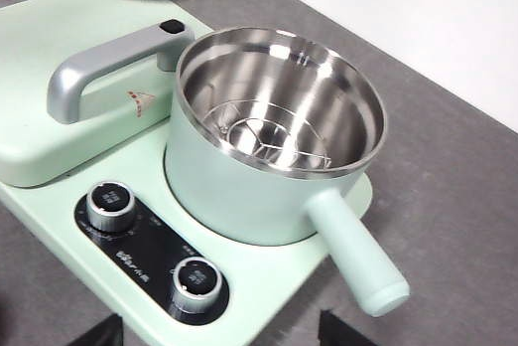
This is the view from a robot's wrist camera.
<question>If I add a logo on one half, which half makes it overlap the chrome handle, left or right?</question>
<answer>left</answer>
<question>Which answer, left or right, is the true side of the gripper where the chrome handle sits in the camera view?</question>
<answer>left</answer>
